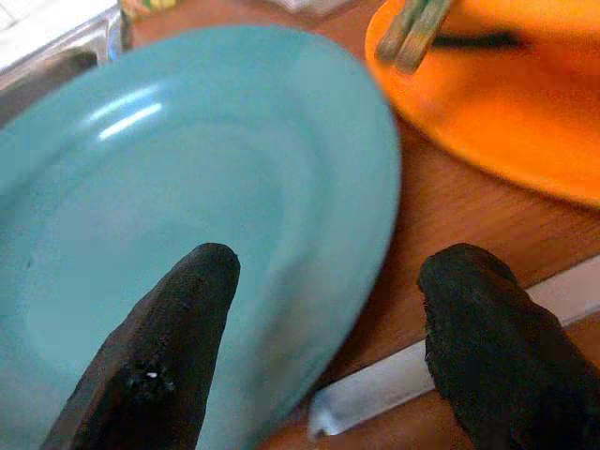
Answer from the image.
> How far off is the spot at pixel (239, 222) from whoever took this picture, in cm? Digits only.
15.3
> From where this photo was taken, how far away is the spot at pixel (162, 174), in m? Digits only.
0.189
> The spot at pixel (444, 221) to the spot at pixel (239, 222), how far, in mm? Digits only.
77
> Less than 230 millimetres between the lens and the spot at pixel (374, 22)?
yes
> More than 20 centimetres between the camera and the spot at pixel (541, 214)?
no
